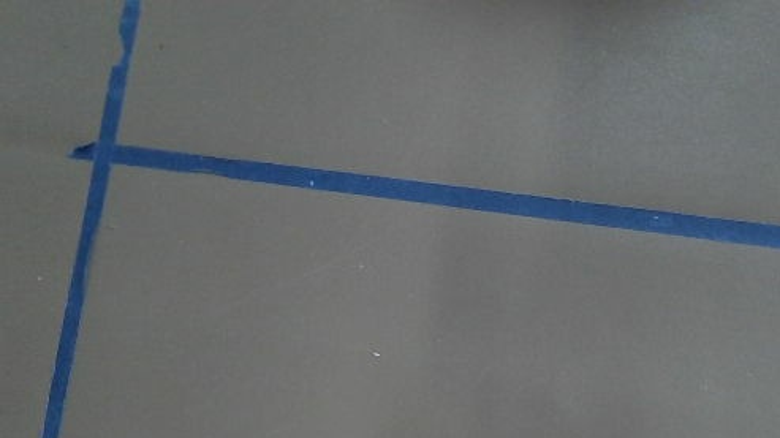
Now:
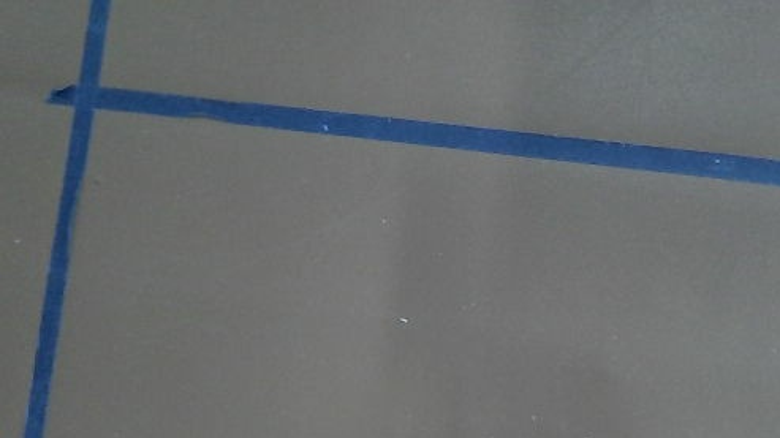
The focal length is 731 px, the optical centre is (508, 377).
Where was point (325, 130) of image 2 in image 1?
[311, 185]
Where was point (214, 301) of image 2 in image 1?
[210, 335]
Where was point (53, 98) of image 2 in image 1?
[75, 154]
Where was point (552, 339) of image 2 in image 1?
[508, 373]
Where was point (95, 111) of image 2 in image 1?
[112, 166]
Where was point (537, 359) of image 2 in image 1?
[494, 392]
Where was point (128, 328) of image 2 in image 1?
[134, 357]
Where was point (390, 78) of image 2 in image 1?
[369, 140]
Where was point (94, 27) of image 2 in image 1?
[113, 93]
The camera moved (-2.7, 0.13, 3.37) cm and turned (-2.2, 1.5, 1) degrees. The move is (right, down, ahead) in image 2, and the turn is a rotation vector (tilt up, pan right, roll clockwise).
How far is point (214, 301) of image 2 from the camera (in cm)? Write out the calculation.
Same point in image 1: (210, 335)
Lens distortion: small
With the camera's turn undone = (210, 335) rotated by (2.2, -1.5, -1) degrees = (186, 312)
Shift in x = 186 − 214 = -28 px
Pixels from centre = 186 − 508 = -322 px
Depth = (focal length × move right − pixels from centre × move ahead) / shift = (731 × (-2.7) − (-322) × 3.37) / (-28) = (-1973.7 − (-1085.14)) / (-28) = -888.56 / (-28) = 31.7 cm
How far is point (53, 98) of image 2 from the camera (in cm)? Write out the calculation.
Same point in image 1: (75, 154)
Lens distortion: small
With the camera's turn undone = (75, 154) rotated by (2.2, -1.5, -1) degrees = (39, 127)
Shift in y = 127 − 98 = 29 px
Pixels from centre = 127 − 377 = -250 px
Depth = (focal length × move down − pixels from centre × move ahead) / shift = (731 × 0.13 − (-250) × 3.37) / 29 = (95.03 − (-842.5)) / 29 = 937.53 / 29 = 32.3 cm
